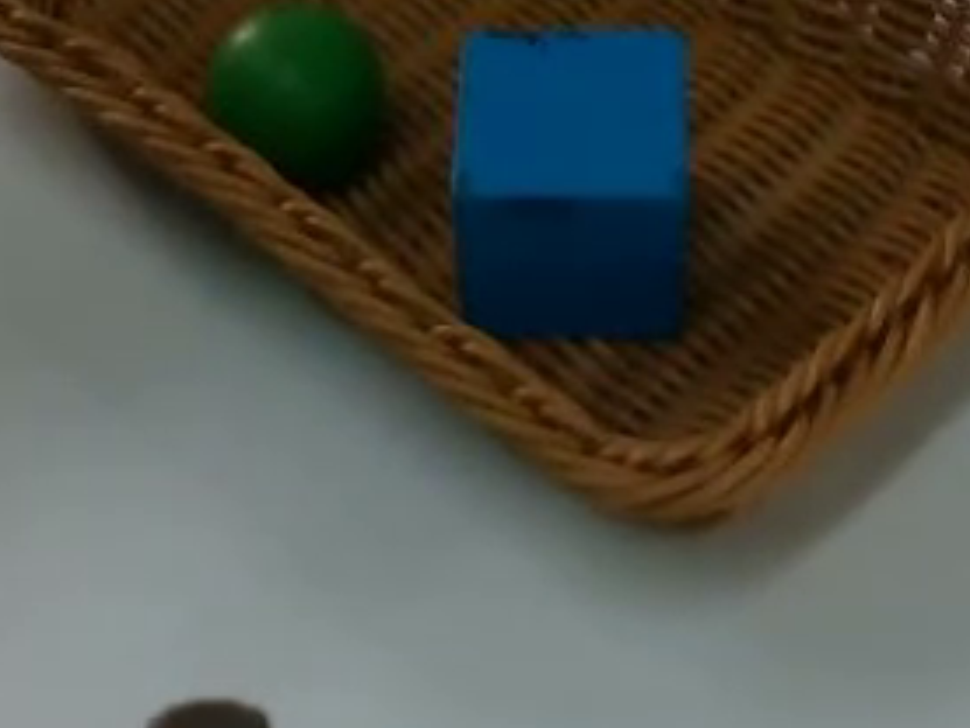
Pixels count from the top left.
**If a tape measure were stretched from the green ball at (292, 82) to the blue cube at (572, 117), which way would it unroll in the image, left or right?**
Right.

**If the green ball at (292, 82) stays put and the blue cube at (572, 117) is nudged so they touch, which way is the blue cube at (572, 117) nudged, left or right, as the camera sees it?**
Left.

